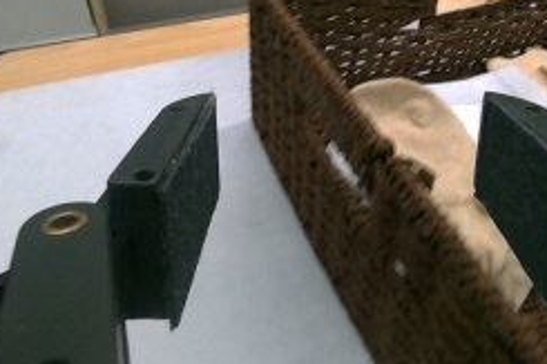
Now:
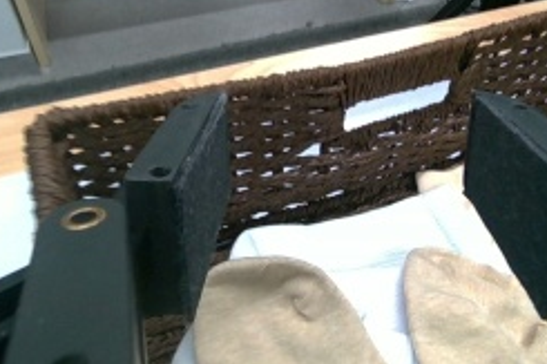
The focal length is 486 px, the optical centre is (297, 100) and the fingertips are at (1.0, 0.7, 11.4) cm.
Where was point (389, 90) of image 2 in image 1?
out of view
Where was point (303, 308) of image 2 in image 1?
[418, 118]
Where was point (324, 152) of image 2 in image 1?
[422, 27]
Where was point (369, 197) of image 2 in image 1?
[449, 77]
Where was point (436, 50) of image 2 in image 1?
out of view
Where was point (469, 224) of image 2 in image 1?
[532, 86]
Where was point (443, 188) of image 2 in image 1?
[507, 68]
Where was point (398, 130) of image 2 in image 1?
[475, 17]
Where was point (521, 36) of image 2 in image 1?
out of view
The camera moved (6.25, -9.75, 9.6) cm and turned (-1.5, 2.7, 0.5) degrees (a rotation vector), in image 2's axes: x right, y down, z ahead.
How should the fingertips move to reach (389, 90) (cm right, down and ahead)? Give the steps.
Match in image 1: out of view, so can't triangulate
Depth ≈ 27.8 cm
Right of the camera = (x - centre x) * depth / focal length = (389 - 297) * 27.8 / 486 = 5.3 cm
Down from the camera = (y - centre y) * depth / focal length = (90 - 100) * 27.8 / 486 = -0.6 cm
From the fingertips = (right, down, depth) - fingertips = (5.3, -0.6, 27.8) - (1.0, 0.7, 11.4) = (4.3, -1.3, 16.4) cm
Between the fingers? no
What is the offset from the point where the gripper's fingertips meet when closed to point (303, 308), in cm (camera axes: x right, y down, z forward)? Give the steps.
Match in image 1: (418, 118)
Lens distortion: small
Without the rotation = (418, 118) rotated by (1.5, -2.7, -0.5) degrees = (394, 104)
Parallax in y = 104 - 308 = -204 px
Pixels from centre = 104 - 100 = 4 px
Depth = (focal length * move down - pixels from centre * move ahead) / parallax = (486 * (-9.75) - 4 * 9.6) / (-204) = (-4738.5 - 38.4) / (-204) = -4776.9 / (-204) = 23.4 cm
Right of the camera = (x - centre x) * depth / focal length = (303 - 297) * 23.4 / 486 = 0.3 cm
Down from the camera = (y - centre y) * depth / focal length = (308 - 100) * 23.4 / 486 = 10.0 cm
From the fingertips = (right, down, depth) - fingertips = (0.3, 10.0, 23.4) - (1.0, 0.7, 11.4) = (-0.7, 9.3, 12.0) cm
Between the fingers? no
